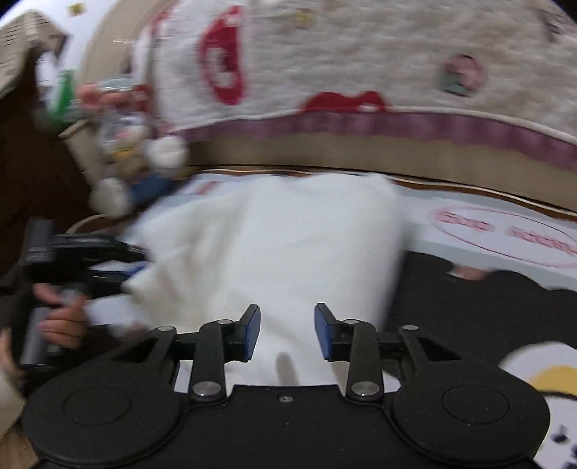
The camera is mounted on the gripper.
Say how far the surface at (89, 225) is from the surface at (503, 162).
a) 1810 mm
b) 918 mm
b) 918 mm
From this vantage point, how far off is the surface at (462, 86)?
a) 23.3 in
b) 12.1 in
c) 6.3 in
b) 12.1 in
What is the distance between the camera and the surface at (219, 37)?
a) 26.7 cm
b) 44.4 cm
b) 44.4 cm
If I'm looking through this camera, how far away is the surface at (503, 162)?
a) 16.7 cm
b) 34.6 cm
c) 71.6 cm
b) 34.6 cm
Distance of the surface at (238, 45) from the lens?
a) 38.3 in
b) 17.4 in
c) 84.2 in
b) 17.4 in
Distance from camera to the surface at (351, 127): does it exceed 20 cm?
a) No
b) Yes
b) Yes
